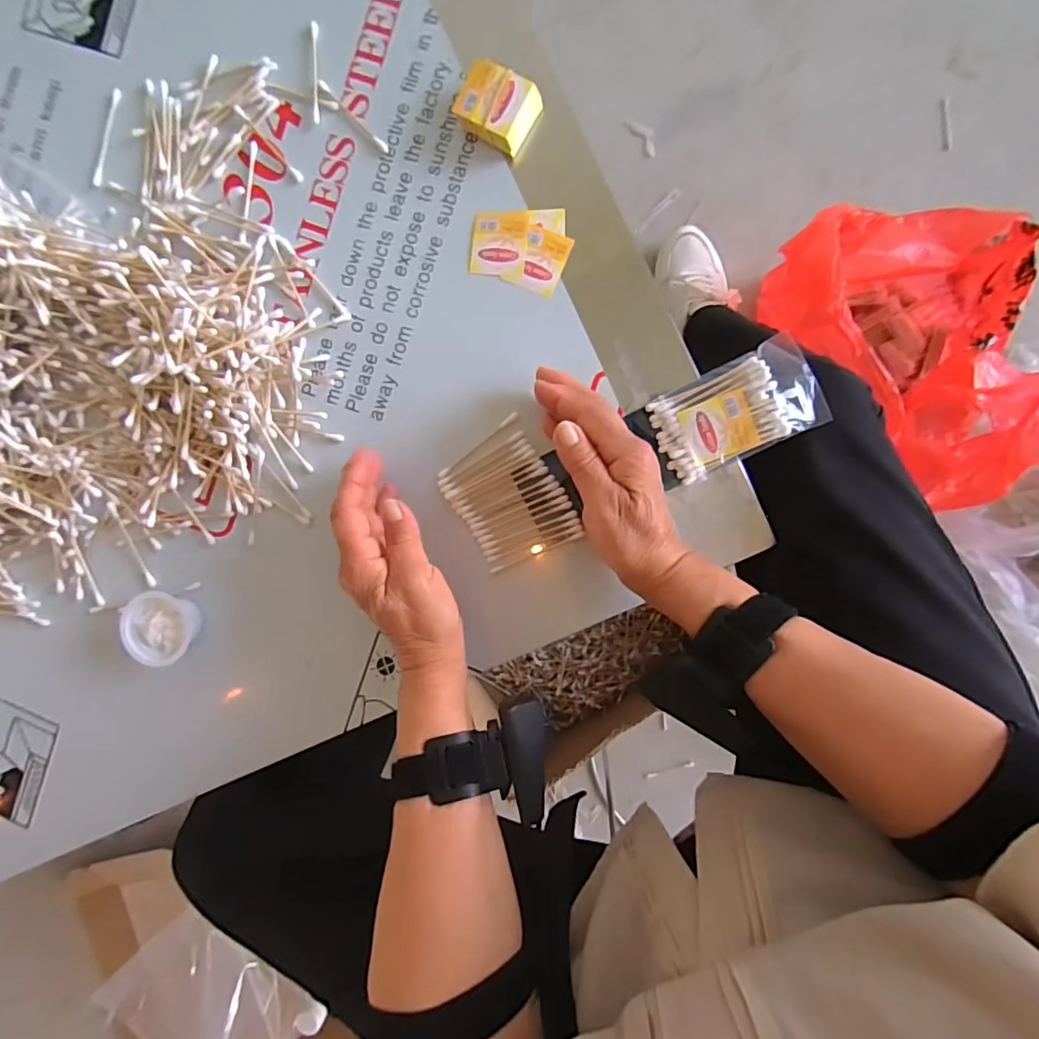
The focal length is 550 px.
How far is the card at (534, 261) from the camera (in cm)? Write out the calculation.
Opposite edges: (551, 230), (526, 290)
True size ≈ 4.6 cm
Size in pixels = sqrt((551 - 526)^2 + (290 - 230)^2) = 65 px
Distance = focal length * true size / size in pixels = 550 * 4.6 / 65 = 38.9 cm
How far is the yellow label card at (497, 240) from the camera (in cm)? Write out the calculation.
Opposite edges: (498, 212), (498, 277)
True size ≈ 4.6 cm
Size in pixels = 277 - 212 = 65 px
Distance = focal length * true size / size in pixels = 550 * 4.6 / 65 = 38.9 cm
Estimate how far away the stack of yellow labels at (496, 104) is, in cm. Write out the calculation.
Opposite edges: (461, 84), (535, 126)
True size ≈ 5.9 cm
Size in pixels = sqrt((535 - 461)^2 + (126 - 84)^2) = 85 px
Distance = focal length * true size / size in pixels = 550 * 5.9 / 85 = 38.2 cm
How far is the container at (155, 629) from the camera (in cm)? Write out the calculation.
Opposite edges: (118, 628), (200, 628)
True size ≈ 6.3 cm
Size in pixels = 200 - 118 = 82 px
Distance = focal length * true size / size in pixels = 550 * 6.3 / 82 = 42.3 cm
